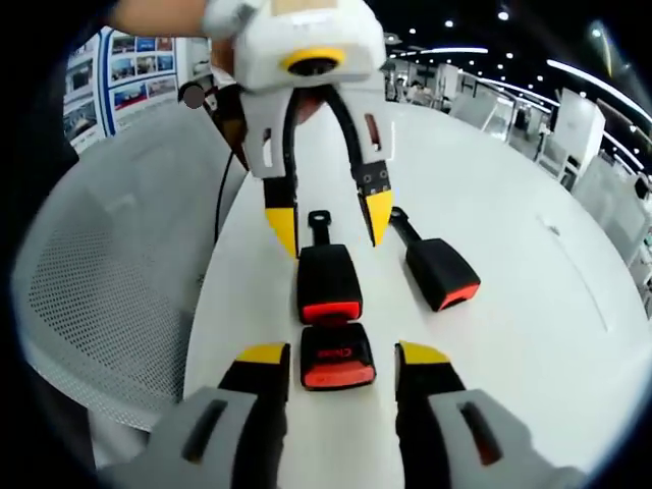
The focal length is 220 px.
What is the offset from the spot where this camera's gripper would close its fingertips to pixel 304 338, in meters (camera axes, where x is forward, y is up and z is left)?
(0.013, 0.001, 0.023)

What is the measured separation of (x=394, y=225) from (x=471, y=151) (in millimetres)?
538

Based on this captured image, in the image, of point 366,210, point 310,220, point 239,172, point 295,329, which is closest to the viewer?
point 366,210

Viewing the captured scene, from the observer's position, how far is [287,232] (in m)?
0.153

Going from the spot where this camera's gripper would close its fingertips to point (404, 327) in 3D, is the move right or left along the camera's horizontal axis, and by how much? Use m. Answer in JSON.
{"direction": "right", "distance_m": 0.058}

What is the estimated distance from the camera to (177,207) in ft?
0.726

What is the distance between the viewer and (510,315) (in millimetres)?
163

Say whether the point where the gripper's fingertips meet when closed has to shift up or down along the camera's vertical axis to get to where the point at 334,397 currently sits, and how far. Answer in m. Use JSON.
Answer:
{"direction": "down", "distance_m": 0.046}

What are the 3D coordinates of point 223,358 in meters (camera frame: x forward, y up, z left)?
(0.148, -0.091, 0.091)

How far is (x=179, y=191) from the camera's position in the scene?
0.752ft

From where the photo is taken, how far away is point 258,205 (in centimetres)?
29.9

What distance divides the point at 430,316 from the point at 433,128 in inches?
32.24

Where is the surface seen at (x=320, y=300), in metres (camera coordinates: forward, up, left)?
(0.155, -0.037, 0.009)

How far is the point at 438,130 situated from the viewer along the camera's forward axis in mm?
689

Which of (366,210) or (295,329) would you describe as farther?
(295,329)

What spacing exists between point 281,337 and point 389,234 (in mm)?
166

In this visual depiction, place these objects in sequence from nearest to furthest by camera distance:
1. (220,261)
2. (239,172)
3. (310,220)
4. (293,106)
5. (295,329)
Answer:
(293,106) < (295,329) < (220,261) < (310,220) < (239,172)

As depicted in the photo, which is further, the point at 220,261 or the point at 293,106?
the point at 220,261

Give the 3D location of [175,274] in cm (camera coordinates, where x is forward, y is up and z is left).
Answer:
(19.6, -2.8, 17.7)

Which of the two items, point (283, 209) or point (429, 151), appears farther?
point (429, 151)

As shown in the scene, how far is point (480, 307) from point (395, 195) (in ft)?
0.670

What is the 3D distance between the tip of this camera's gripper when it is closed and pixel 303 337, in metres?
0.028

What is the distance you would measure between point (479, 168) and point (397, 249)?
16.43 inches

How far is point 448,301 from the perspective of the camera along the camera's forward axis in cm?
16.2

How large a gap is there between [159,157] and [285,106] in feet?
0.712

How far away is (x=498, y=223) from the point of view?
271 mm

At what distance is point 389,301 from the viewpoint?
0.188m
